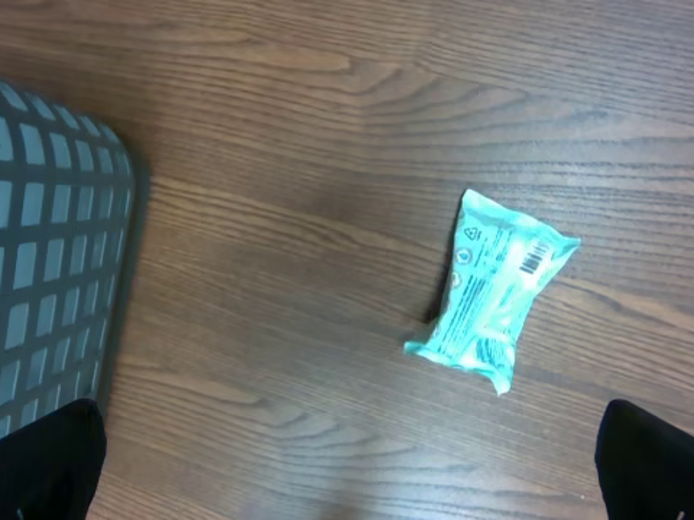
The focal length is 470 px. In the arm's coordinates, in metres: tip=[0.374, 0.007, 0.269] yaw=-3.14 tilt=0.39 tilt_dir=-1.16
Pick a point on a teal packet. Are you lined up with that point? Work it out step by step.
Teal packet: at (511, 252)
Where the gripper would land: (398, 271)
Offset right in the image ~ 0.079 m
Offset up in the image ~ 0.019 m
Image right, in the arm's axes = (cos(yaw), sin(yaw)) = (cos(-3.14), sin(-3.14)) = (-1.000, -0.002)
Image up, in the arm's axes = (-sin(yaw), cos(yaw)) = (0.002, -1.000)
Move = offset right * image right + offset up * image up = 0.079 * (-1.000, -0.002) + 0.019 * (0.002, -1.000) = (-0.079, -0.019) m
Goal = tip + move = (0.374, 0.007) + (-0.079, -0.019) = (0.295, -0.012) m
Distance to move = sqrt((-0.079)**2 + (-0.019)**2) = 0.081 m
Lined up (within 0.02 m)? 0.081 >= 0.02, so no
